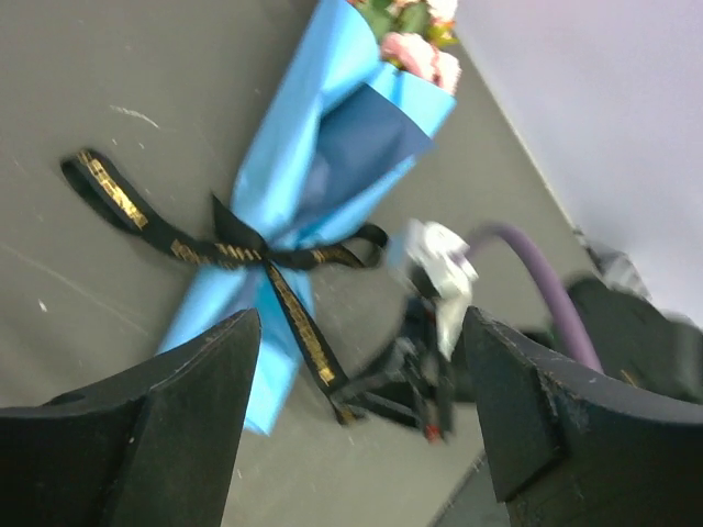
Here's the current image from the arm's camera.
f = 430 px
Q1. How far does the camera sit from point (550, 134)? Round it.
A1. About 66 cm.

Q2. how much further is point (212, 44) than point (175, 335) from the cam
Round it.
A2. About 7 cm.

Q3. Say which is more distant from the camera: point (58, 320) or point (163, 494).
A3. Point (58, 320).

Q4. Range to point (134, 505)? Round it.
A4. About 7 cm.

